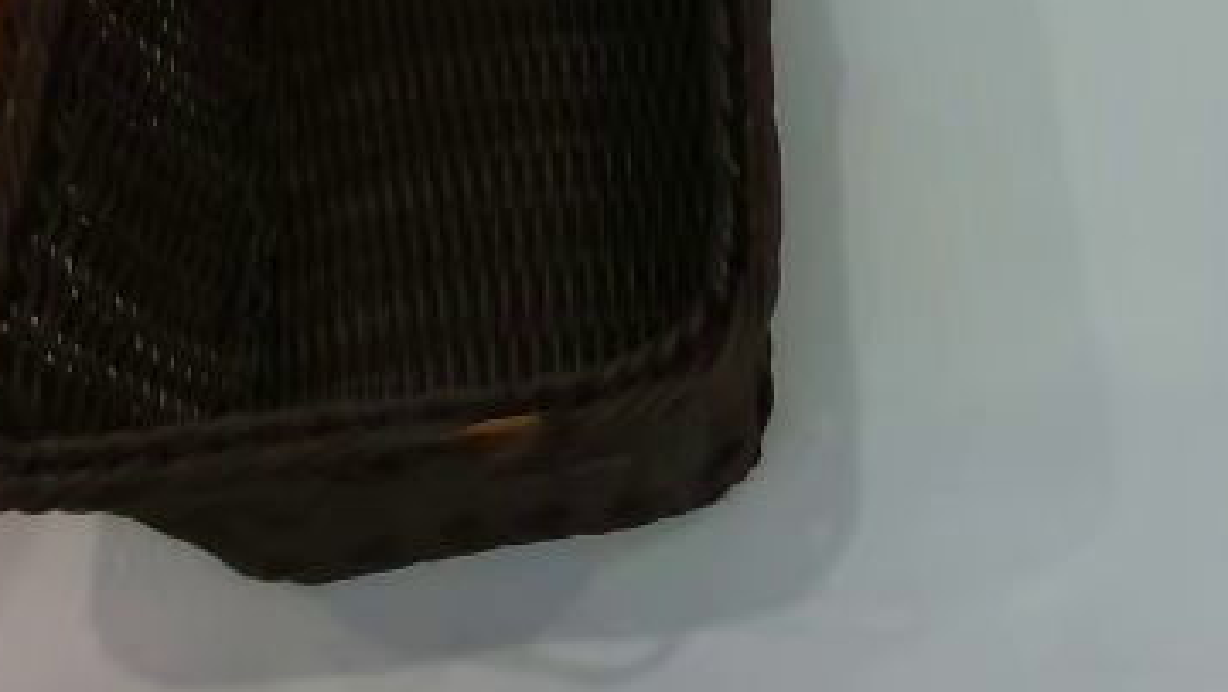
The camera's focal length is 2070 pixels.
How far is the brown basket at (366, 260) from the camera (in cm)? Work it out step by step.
True span ≈ 19.8 cm
Edges: (1, 88), (769, 88)
Apparent span = 769 - 1 = 768 px
Distance from the camera = focal length · true span / apparent span = 2070 · 19.8 / 768 = 53.4 cm
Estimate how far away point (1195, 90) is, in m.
0.605
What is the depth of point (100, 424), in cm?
50.7
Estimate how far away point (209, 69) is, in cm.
61.4
